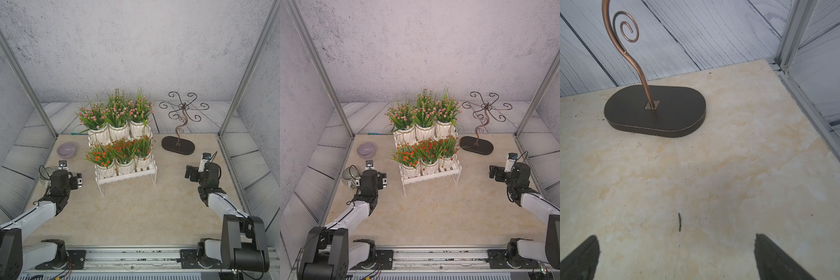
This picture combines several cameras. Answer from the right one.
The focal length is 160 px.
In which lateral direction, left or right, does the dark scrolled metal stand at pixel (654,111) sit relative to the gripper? Left.
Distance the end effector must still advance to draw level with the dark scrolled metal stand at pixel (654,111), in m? About 0.231 m.
